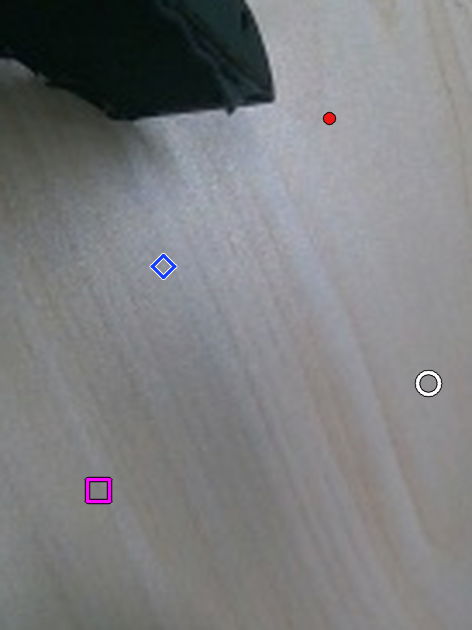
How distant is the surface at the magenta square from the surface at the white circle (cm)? About 5.9 centimeters.
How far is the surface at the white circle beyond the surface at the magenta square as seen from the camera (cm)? About 2.6 centimeters.
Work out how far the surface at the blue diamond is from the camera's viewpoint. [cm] About 10.7 centimeters.
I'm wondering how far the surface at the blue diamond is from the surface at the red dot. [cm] About 3.8 centimeters.
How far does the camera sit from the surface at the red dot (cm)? About 12.1 centimeters.
